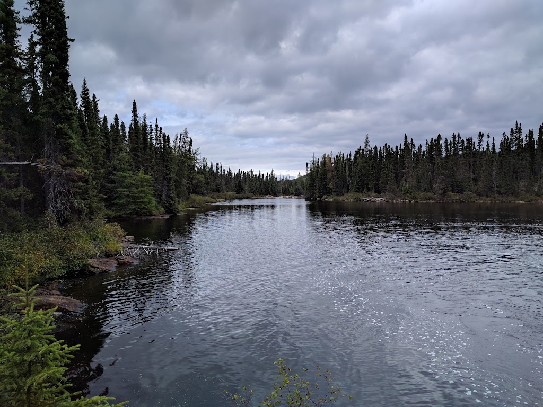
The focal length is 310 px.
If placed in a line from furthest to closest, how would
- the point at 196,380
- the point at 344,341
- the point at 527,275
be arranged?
the point at 527,275, the point at 344,341, the point at 196,380

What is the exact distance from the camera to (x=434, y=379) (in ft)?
35.9

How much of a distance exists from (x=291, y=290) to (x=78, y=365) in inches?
474

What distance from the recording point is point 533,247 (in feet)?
103

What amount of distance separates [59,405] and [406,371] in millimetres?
10955

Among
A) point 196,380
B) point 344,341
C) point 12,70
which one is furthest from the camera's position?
point 12,70

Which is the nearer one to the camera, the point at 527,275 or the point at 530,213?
the point at 527,275

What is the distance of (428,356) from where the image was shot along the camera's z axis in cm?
1223

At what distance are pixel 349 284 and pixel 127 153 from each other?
6735cm

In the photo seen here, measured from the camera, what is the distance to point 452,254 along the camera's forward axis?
29188 mm

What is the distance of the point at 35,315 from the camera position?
17.6 ft

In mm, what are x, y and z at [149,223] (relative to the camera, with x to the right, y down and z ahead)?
(-22923, 3746, 57562)

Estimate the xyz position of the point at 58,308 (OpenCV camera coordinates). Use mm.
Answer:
(-11288, 5553, 16203)

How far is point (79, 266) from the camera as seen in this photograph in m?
22.9

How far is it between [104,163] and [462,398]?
2981 inches

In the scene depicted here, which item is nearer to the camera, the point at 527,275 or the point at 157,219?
the point at 527,275

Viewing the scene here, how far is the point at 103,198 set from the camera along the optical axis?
64.7 m

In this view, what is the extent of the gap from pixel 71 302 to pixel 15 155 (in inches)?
781

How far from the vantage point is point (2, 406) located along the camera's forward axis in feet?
16.2

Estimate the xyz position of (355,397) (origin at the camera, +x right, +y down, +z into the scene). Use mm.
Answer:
(2741, 6379, 10031)

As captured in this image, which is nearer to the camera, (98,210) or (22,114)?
(22,114)

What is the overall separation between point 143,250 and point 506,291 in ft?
100

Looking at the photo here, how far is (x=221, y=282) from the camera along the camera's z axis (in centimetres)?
2180
